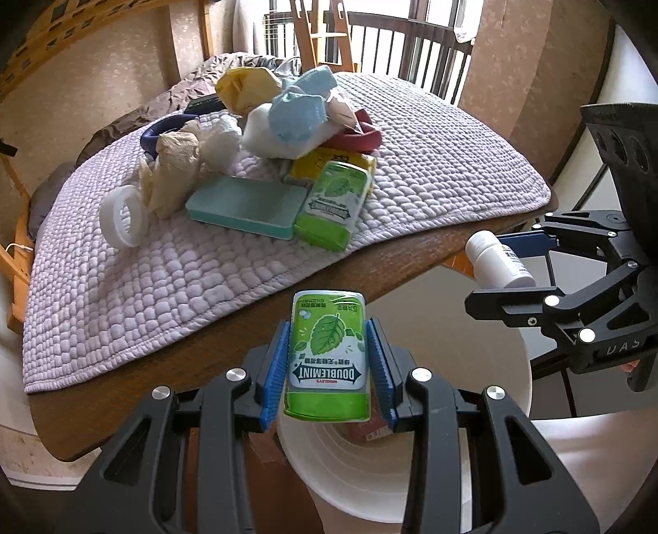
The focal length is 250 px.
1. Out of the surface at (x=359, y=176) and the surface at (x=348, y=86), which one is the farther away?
the surface at (x=348, y=86)
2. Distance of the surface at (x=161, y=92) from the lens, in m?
approximately 1.653 meters
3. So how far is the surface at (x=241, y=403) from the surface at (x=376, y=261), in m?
approximately 0.141 meters
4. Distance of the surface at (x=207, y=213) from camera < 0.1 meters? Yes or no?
no
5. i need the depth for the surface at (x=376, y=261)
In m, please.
approximately 0.184 meters
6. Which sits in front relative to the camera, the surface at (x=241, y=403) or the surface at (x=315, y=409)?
the surface at (x=241, y=403)
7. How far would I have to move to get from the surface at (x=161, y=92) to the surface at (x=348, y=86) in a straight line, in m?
approximately 2.544 meters
